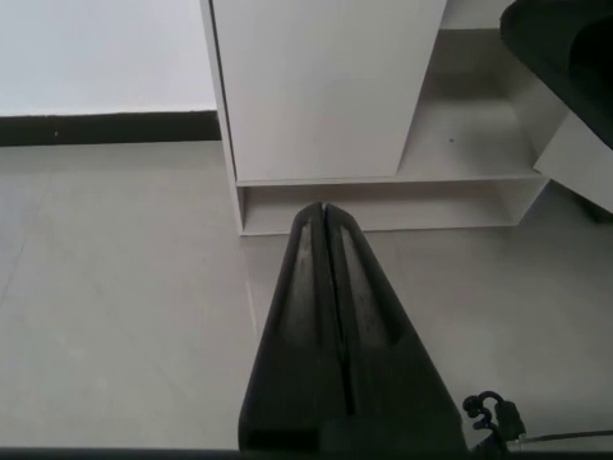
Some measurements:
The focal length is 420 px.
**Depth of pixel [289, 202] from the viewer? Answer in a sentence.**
That's 63.1 cm.

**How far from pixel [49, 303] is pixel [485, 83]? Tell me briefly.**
Looks like 69.7 cm.

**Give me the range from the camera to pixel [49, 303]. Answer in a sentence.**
I'd estimate 53.5 cm.

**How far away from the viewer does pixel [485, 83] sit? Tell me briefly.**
About 63.8 cm from the camera.

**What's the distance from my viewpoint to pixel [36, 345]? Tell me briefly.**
Estimated at 50.2 cm.

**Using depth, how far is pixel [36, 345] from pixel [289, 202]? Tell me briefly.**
Estimated: 38.5 cm.

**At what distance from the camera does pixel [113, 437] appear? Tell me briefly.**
Close to 45.2 cm.

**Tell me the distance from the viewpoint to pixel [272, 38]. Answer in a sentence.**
That's 37.8 cm.

